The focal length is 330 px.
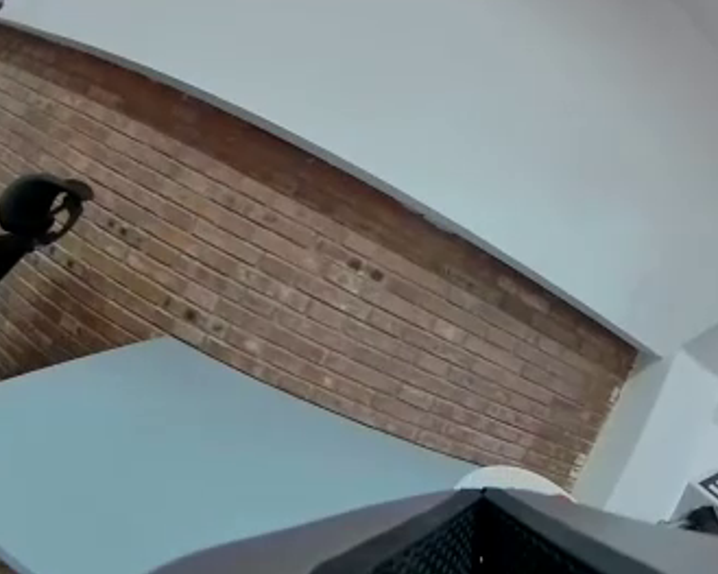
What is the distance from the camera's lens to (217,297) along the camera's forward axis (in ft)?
3.377

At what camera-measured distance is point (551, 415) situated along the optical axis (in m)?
0.981

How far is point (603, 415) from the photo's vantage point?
973 millimetres

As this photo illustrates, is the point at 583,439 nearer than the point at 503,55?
No

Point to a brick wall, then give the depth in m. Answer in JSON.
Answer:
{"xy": [284, 282], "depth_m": 1.025}

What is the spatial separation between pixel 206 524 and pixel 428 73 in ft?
3.725

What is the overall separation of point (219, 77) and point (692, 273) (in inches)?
67.92

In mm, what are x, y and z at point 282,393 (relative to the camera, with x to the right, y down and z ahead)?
(-238, 311, 995)

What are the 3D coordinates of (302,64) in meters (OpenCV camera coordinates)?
(-0.194, -0.624, 0.907)

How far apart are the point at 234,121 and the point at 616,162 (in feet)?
4.084

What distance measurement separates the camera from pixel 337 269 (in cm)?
102.2

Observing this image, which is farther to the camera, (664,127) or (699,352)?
(664,127)

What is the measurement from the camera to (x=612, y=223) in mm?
856

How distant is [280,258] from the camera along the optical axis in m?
1.029

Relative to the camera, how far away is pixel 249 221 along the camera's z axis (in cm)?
103.6

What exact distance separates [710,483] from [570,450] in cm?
106.5

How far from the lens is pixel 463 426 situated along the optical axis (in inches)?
39.00
